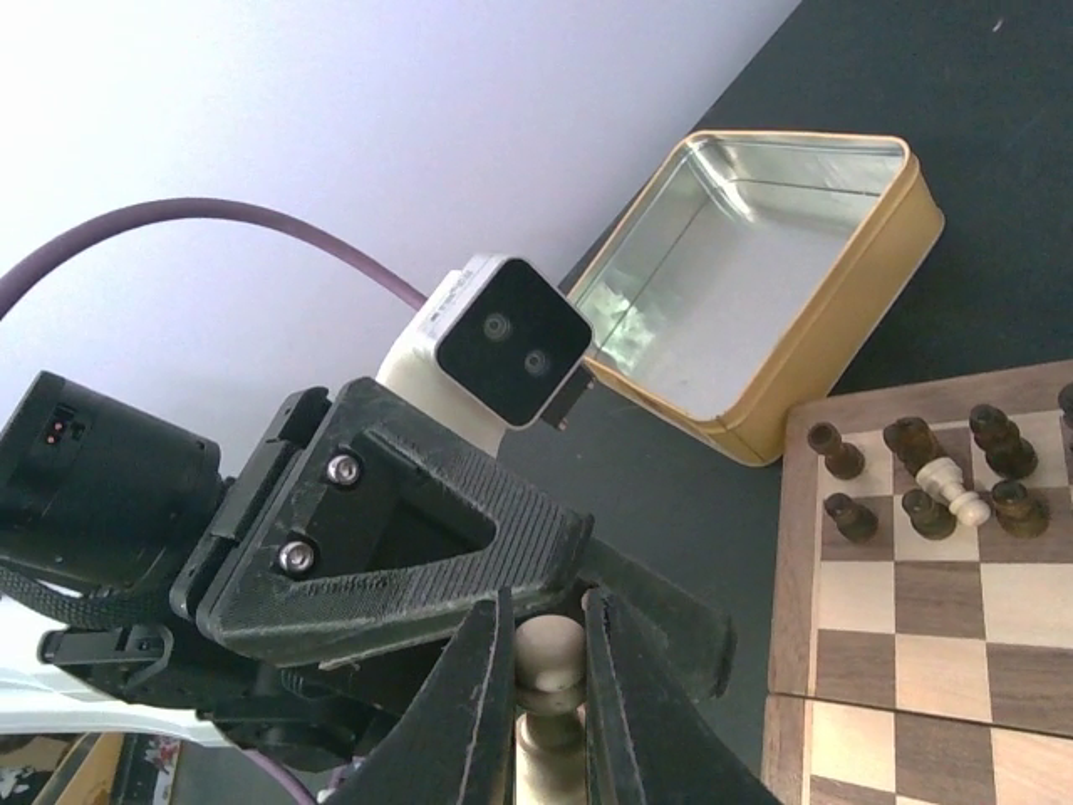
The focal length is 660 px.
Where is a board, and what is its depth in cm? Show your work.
Position in the image: (902, 621)
Edge pixels: (921, 384), (921, 715)
Size in pixels = 715 − 384 = 331 px
Physical size ≈ 14.2 cm
Distance = focal length × physical size / size in pixels = 660 × 14.2 / 331 = 28.3 cm
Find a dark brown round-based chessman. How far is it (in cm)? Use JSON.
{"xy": [1023, 512], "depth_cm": 23.4}
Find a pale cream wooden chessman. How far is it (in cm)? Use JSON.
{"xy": [941, 477], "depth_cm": 26.3}
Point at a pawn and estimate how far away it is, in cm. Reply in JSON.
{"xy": [855, 520], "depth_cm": 27.6}
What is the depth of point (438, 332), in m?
0.188
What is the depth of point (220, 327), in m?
0.573
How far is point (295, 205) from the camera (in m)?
0.548
